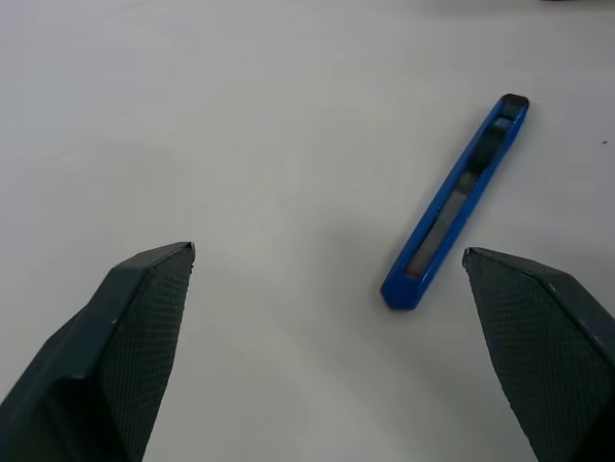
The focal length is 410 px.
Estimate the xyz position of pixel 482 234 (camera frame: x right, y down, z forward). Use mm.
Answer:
(69, 1, 162)

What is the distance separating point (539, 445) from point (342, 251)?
0.334ft

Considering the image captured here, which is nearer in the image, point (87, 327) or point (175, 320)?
point (87, 327)

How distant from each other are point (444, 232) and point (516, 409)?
86mm

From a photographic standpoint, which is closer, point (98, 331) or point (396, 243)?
point (98, 331)

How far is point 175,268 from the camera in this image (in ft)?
0.296

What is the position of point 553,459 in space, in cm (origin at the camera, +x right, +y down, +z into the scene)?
(4.1, 3.8, 6.8)

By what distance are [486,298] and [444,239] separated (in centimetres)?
6.3

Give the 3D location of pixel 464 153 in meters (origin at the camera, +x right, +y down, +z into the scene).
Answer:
(0.068, -0.034, 0.177)

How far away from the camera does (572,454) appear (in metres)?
0.063

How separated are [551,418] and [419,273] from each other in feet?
0.267

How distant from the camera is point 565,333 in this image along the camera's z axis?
66 mm

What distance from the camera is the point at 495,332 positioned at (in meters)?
0.089

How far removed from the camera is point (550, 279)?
0.241ft

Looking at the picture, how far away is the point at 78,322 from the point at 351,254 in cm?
11.4

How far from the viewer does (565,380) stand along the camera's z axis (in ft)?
0.215

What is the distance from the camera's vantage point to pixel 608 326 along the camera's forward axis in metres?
0.064

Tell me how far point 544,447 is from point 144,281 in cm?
7.6

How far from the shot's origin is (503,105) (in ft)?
0.608

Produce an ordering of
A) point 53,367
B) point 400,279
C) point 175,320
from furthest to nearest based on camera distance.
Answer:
point 400,279 > point 175,320 > point 53,367

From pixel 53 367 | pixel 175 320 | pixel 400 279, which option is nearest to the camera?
pixel 53 367

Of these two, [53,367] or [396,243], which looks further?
[396,243]

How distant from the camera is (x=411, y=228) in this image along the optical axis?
168mm
